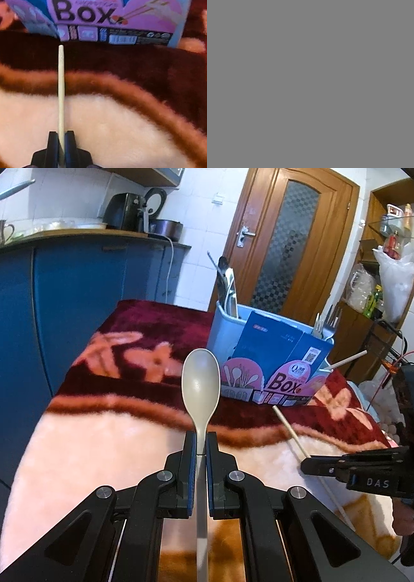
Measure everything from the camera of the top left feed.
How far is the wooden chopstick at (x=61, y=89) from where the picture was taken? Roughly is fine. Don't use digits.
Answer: Fourteen centimetres
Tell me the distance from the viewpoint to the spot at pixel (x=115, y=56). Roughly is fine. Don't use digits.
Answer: Sixteen centimetres
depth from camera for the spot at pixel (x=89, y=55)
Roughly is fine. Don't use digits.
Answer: Sixteen centimetres
